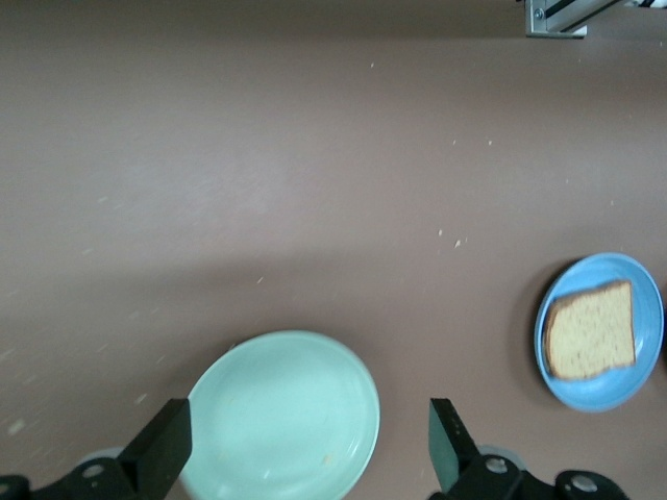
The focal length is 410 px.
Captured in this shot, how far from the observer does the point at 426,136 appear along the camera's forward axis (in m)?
0.44

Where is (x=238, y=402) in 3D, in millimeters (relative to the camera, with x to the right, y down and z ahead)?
(-97, 145, 394)

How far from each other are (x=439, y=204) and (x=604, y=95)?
0.888 ft

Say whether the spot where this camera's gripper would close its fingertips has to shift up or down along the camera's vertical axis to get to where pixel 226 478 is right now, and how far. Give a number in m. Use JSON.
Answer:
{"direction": "down", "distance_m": 0.159}

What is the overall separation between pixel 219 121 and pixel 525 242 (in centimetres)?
37.0

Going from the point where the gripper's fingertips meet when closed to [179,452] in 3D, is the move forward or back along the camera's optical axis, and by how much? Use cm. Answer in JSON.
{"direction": "back", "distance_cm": 2.4}

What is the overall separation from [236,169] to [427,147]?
206mm

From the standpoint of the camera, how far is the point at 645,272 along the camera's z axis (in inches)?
19.64

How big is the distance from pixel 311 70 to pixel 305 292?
0.727 ft

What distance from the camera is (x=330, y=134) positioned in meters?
0.41

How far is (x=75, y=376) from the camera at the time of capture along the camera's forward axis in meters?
0.36

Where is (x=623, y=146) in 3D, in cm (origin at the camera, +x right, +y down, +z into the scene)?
(36.9, -13.9, 51.5)

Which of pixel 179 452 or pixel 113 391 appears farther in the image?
pixel 113 391

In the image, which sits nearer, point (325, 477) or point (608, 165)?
point (325, 477)

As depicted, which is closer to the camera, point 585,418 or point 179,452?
point 179,452

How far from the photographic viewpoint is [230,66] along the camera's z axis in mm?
378

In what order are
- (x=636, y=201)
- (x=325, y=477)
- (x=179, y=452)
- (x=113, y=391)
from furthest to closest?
(x=636, y=201) → (x=325, y=477) → (x=113, y=391) → (x=179, y=452)

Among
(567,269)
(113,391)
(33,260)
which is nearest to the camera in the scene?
(33,260)

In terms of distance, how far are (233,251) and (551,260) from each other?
38.0 centimetres

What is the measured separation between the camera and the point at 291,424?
41.1cm

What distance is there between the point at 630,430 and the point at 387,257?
1.437 ft

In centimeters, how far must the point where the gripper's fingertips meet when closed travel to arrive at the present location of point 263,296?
24.5

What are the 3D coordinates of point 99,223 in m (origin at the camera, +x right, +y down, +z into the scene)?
(-0.211, -0.028, 0.356)

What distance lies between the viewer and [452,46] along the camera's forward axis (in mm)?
440

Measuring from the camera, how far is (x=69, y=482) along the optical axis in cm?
9.9

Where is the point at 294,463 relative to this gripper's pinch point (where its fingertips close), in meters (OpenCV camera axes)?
(-0.033, 0.153, 0.250)

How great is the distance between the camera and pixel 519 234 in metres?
0.48
